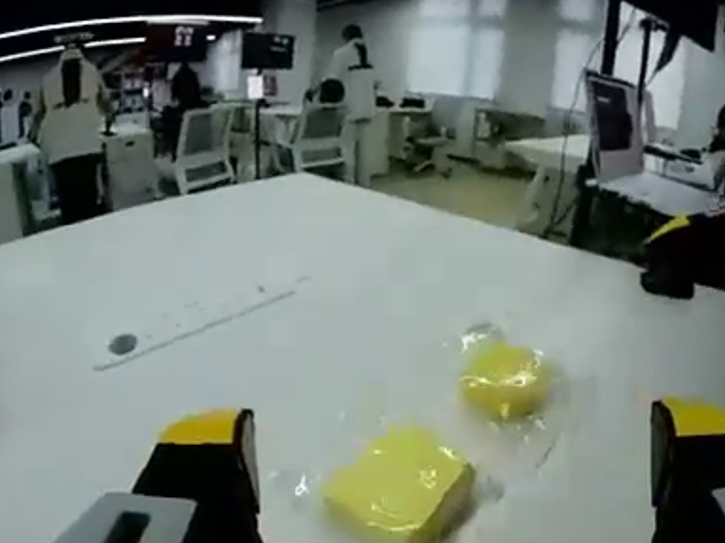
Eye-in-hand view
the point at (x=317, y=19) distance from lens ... 18.7 feet
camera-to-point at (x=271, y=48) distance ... 10.5 feet
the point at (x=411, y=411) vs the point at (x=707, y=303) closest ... the point at (x=411, y=411)
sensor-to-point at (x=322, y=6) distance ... 18.4 feet
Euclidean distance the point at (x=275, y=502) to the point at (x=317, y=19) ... 22.8 feet
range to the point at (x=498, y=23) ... 13.3 feet
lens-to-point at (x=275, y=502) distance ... 0.9 feet
